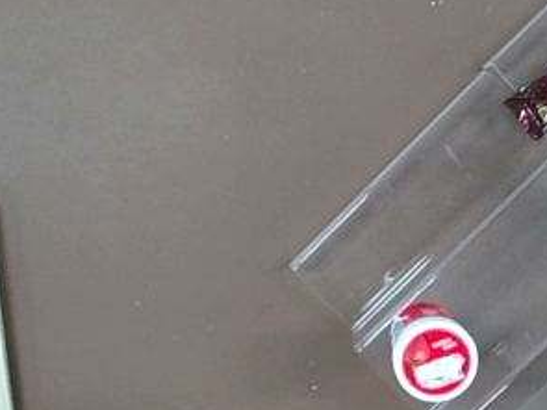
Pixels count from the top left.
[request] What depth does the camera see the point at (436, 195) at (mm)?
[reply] Looks like 606 millimeters.
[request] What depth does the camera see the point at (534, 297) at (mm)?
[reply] Looks like 600 millimeters.
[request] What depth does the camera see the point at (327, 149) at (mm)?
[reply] Looks like 616 millimeters.
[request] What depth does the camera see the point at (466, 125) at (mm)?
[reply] Looks like 595 millimeters.
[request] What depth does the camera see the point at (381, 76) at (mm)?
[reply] Looks like 607 millimeters.
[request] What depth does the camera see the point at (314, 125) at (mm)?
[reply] Looks like 616 millimeters.
